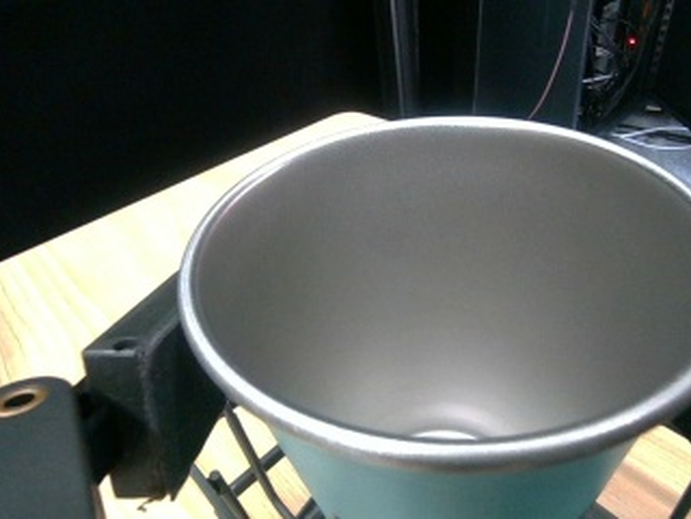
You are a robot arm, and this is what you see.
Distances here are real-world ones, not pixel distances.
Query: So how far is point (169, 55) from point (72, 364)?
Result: About 38.2 inches
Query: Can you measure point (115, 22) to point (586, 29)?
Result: About 44.4 inches
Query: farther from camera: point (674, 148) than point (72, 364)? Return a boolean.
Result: True
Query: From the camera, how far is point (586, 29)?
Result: About 46.6 inches
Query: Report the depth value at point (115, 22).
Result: About 39.4 inches
